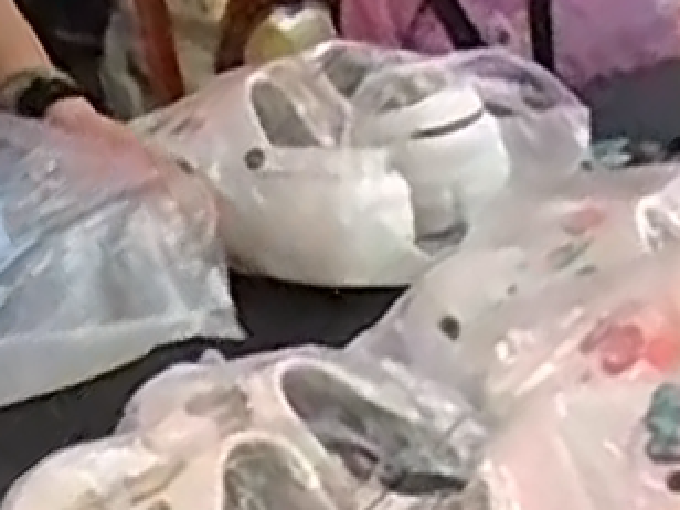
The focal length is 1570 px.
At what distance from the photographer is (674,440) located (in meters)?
0.566

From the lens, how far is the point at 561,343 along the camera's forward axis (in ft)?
2.283

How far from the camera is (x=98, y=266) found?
944 mm

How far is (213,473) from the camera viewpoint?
24.89 inches

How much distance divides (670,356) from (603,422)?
0.245ft

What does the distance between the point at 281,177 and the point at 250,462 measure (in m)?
0.420

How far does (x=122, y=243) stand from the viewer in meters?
0.958

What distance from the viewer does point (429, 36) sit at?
55.19 inches

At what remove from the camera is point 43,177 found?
3.093 feet

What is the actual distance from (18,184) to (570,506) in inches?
18.71

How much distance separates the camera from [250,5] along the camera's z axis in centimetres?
204.3

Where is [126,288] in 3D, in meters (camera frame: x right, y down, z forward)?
(-0.131, 0.020, 0.954)

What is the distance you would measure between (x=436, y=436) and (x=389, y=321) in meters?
0.238

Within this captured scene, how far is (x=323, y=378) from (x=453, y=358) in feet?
0.563

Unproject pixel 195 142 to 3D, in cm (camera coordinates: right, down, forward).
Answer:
(-9.9, -7.7, 107.4)

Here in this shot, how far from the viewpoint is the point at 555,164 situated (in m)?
1.153

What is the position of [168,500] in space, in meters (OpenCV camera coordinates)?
(-0.070, 0.101, 0.639)

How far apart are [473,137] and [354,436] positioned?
20.41 inches
